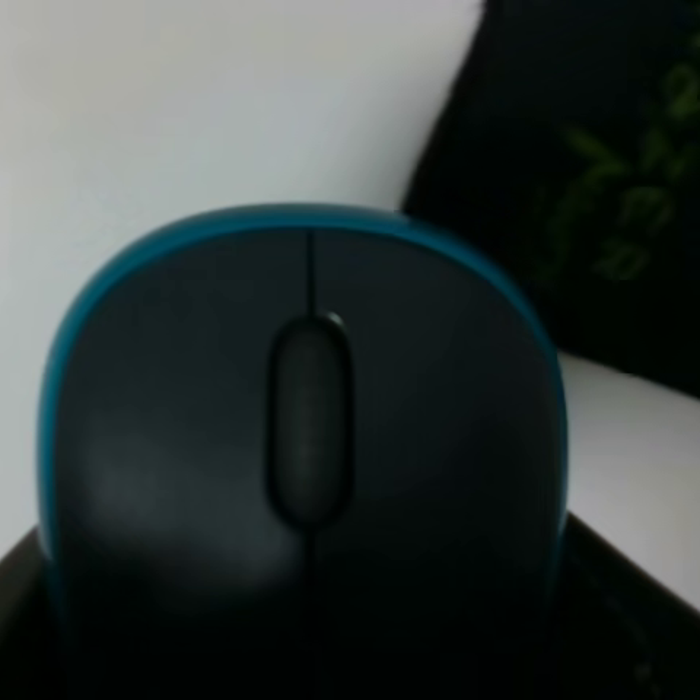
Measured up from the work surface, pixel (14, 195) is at 0 cm.
